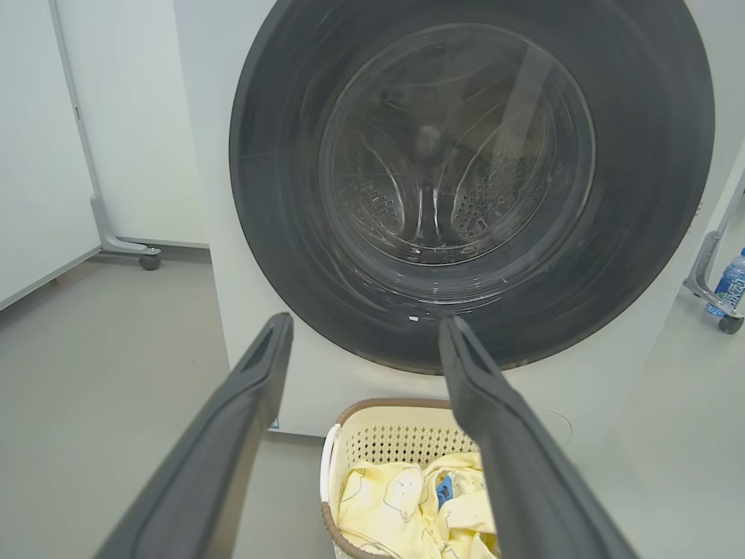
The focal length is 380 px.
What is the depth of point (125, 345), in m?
0.846
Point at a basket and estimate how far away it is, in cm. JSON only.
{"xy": [390, 429], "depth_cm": 56.2}
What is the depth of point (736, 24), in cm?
32.1
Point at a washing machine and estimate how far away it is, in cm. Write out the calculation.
Location: (459, 157)
Edge pixels: (208, 230), (704, 230)
Span in the image = 704 - 208 = 496 px
Actual span ≈ 56.5 cm
Depth = focal length × actual span / span in the image = 380 × 56.5 / 496 = 43.3 cm
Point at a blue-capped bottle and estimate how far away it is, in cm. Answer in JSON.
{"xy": [739, 274], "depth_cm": 102.0}
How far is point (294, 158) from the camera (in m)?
0.412
